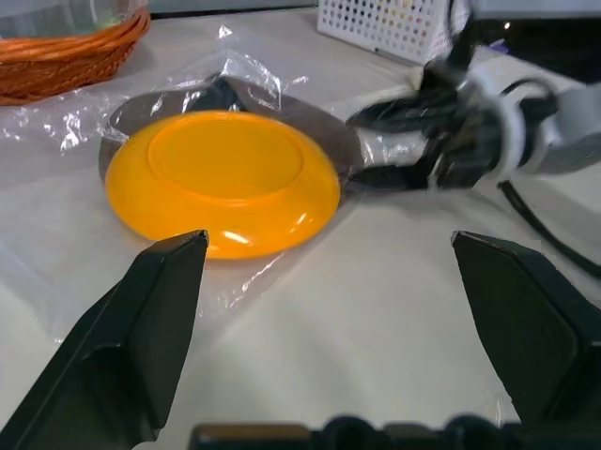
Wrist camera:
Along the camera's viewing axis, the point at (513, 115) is 0.254 m out.
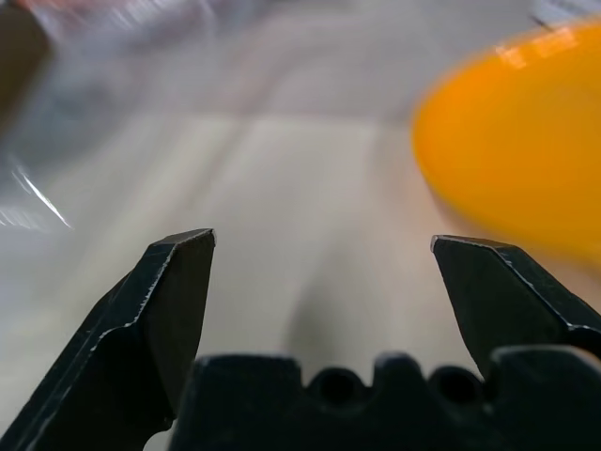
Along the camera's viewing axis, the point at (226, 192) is 0.211 m out.
